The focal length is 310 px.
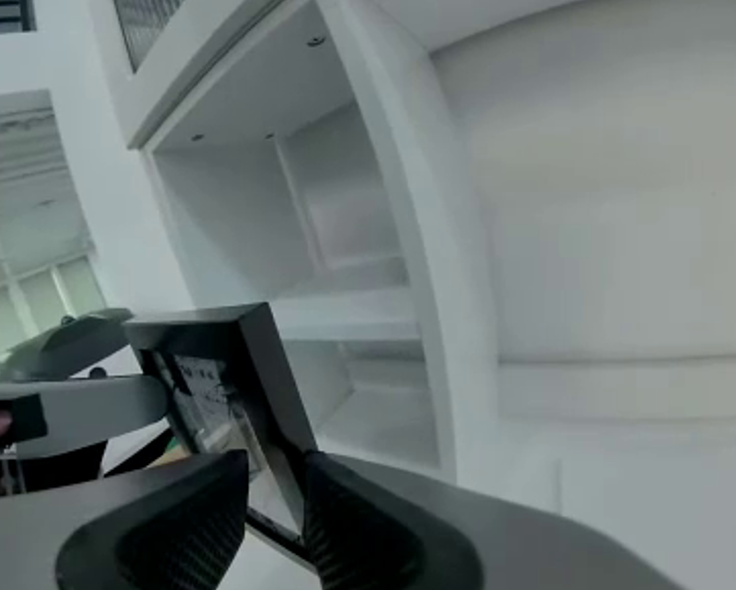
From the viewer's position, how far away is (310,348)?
0.502 m

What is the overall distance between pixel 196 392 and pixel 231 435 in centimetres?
2.4

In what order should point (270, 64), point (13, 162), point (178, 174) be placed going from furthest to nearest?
point (13, 162) > point (178, 174) > point (270, 64)

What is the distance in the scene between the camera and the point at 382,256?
0.493 meters

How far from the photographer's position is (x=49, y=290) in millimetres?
2644

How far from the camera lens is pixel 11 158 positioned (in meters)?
1.303

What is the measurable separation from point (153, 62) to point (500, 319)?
51.9 cm

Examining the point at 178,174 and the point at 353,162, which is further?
the point at 353,162

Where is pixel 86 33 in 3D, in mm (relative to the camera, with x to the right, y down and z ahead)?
(-985, -1046, 632)

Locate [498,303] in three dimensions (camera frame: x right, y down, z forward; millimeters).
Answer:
(182, 11, 437)

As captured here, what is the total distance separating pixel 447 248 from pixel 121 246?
1.290 meters

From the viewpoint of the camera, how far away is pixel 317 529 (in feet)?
0.311

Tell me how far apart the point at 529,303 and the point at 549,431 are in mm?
180

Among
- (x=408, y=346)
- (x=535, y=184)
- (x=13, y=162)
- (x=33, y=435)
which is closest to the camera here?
(x=33, y=435)

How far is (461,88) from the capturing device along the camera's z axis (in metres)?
0.353

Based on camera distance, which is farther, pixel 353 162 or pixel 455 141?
pixel 353 162

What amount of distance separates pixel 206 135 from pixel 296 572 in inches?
20.73

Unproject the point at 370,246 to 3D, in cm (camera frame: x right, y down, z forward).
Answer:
(0.5, -7.8, 49.6)

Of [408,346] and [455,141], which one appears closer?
[455,141]

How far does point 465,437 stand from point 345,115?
43.3 centimetres

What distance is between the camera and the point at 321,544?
9.2cm

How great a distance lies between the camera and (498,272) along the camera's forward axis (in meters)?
0.424

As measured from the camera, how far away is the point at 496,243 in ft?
1.355
